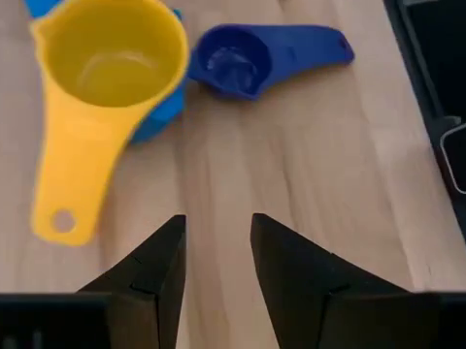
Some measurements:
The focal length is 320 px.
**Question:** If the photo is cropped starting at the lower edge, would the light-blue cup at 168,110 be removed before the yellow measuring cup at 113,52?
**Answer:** Yes

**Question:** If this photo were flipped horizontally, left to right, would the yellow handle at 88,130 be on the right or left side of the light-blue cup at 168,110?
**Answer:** Right

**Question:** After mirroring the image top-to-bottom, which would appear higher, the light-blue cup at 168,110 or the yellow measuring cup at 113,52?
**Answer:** The light-blue cup

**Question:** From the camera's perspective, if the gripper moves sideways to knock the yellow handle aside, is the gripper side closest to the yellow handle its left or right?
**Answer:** Left

